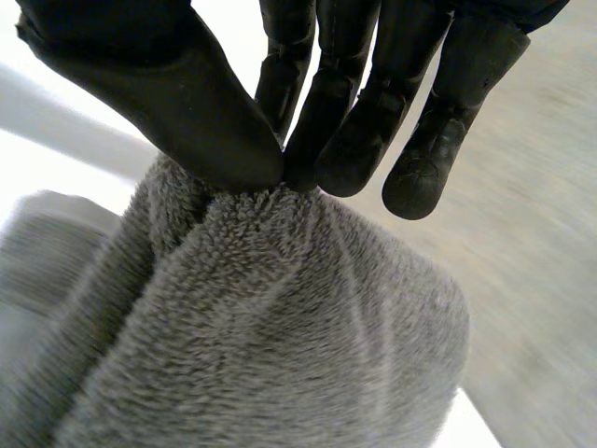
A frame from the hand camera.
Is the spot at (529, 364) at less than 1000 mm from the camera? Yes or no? yes
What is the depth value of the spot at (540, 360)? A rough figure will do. 500 mm
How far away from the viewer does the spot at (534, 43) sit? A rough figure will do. 628 mm
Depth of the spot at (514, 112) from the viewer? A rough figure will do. 617 mm
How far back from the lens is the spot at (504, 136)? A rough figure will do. 618 mm
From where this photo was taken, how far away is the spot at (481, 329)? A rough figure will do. 559 mm
